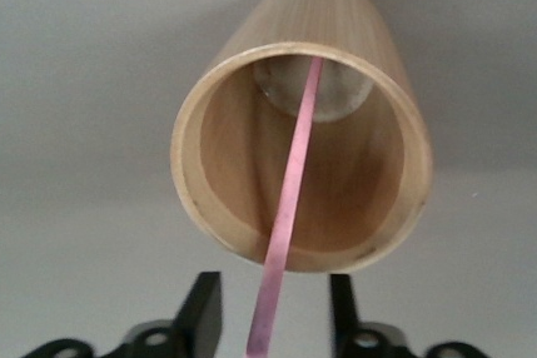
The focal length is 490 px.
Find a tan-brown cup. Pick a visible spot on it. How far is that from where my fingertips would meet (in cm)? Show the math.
Where the fingertips would meet: pixel (277, 302), depth ≈ 16.4 cm
Tan-brown cup: pixel (366, 185), depth ≈ 19.1 cm
Forward = object depth - fingertip depth = 19.1 - 16.4 = 2.7 cm
Right of the fingertips ≈ 3.3 cm
Down from the fingertips ≈ -3.6 cm
Total distance = √(forward² + right² + down²) = √(2.7² + 3.3² + (-3.6)²) = 5.6 cm
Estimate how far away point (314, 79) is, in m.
0.203
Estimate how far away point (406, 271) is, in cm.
32.5
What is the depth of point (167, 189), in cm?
30.4
